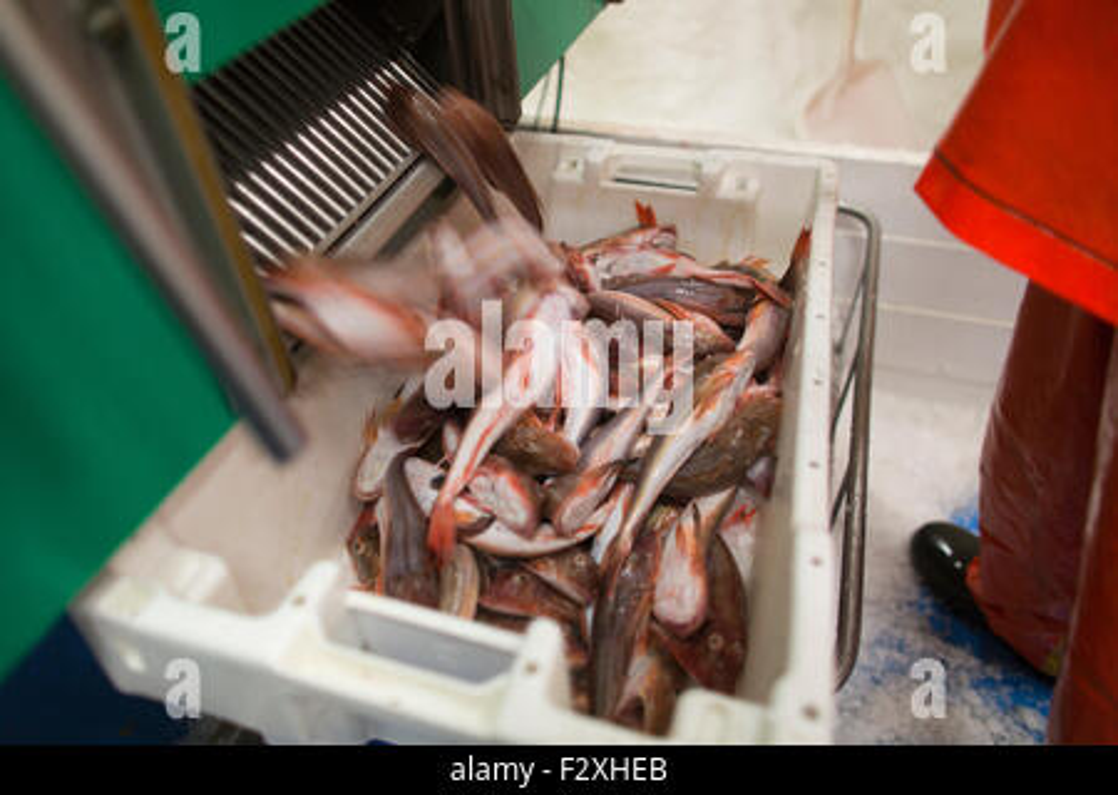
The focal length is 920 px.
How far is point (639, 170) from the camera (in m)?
1.20
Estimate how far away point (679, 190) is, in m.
1.17
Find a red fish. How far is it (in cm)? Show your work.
Location: (503, 413)
Opposite edges: (428, 545), (567, 291)
Size in pixels = √((567 − 428)² + (545 − 291)²) = 290 px
Physical size ≈ 28.4 cm
Depth = focal length × physical size ÷ size in pixels = 920 × 28.4 ÷ 290 = 90.1 cm
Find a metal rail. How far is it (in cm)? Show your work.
Location: (860, 445)
Opposite edges: (836, 689), (865, 212)
Size in pixels = √((865 − 836)² + (689 − 212)²) = 478 px
Physical size ≈ 42.1 cm
Depth = focal length × physical size ÷ size in pixels = 920 × 42.1 ÷ 478 = 81.0 cm
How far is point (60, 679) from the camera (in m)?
0.70
